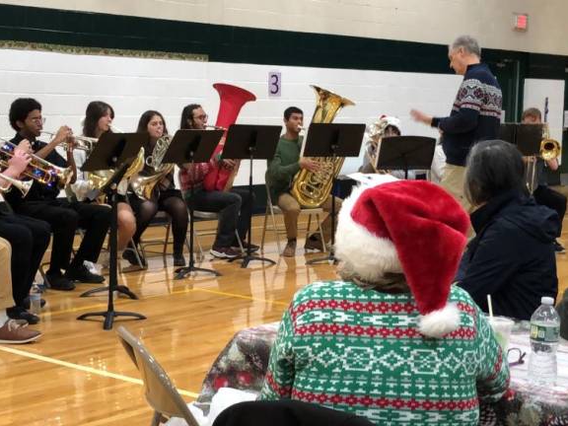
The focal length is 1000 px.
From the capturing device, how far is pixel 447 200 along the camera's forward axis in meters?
2.18

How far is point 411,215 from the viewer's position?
6.94 ft

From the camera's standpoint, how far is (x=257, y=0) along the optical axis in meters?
10.3

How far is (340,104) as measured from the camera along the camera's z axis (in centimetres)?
844

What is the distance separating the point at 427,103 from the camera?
12485 mm

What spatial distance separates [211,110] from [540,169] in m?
3.26

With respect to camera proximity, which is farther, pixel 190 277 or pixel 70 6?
pixel 70 6

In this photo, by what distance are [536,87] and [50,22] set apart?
8.10 m

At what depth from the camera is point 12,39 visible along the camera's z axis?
837cm

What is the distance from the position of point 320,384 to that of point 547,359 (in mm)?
706

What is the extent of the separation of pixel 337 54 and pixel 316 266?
3950mm

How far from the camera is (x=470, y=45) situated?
679 centimetres

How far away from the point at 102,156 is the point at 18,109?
989 millimetres

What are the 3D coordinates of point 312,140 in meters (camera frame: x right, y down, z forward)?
(0.22, -0.56, 7.63)

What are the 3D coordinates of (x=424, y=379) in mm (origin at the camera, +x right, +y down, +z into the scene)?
(303, 359, 2143)

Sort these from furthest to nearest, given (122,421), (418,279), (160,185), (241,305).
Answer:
(160,185) > (241,305) > (122,421) > (418,279)

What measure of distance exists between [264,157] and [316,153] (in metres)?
0.40

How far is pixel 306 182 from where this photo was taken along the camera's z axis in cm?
845

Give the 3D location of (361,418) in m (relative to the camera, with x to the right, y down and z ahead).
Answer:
(0.14, 0.37, 1.78)

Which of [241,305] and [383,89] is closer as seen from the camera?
[241,305]

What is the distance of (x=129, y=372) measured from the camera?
490 centimetres

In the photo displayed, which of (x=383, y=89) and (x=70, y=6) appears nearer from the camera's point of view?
(x=70, y=6)

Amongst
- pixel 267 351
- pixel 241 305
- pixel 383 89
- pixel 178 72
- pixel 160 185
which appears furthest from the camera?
pixel 383 89
